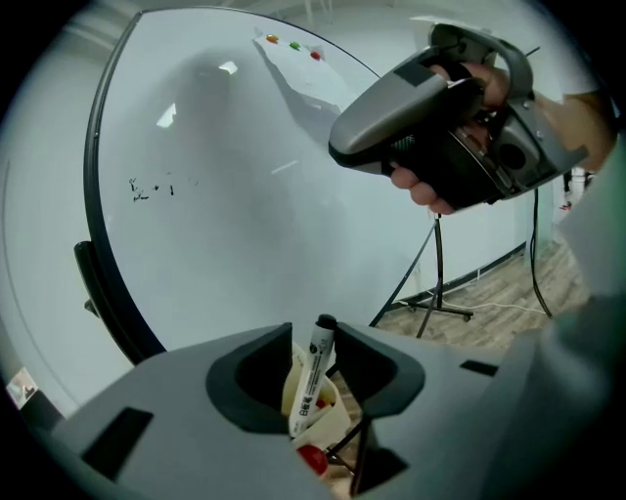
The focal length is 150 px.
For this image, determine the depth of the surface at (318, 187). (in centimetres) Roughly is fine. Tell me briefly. Roughly 20 centimetres from the viewpoint.
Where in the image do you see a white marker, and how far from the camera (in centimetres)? (310, 376), 9 centimetres
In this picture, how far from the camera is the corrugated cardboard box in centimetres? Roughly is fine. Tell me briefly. There isn't a corrugated cardboard box in this view.
